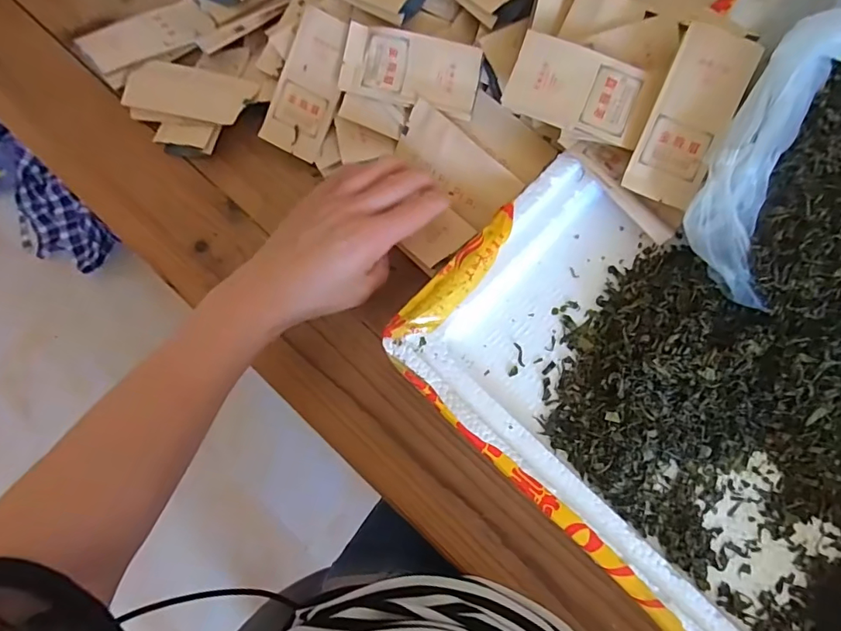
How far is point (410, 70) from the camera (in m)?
0.374
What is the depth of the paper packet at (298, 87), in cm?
39.3
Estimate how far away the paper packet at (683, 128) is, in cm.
32.7
